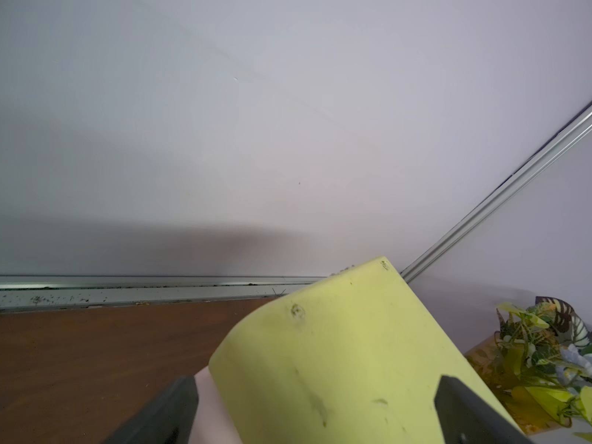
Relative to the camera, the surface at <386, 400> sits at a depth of 135 mm.
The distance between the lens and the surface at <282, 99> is 266 mm.
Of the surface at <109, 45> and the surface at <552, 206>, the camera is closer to the surface at <109, 45>.
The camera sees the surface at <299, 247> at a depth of 469 mm.
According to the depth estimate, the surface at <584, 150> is 486 mm from the camera.
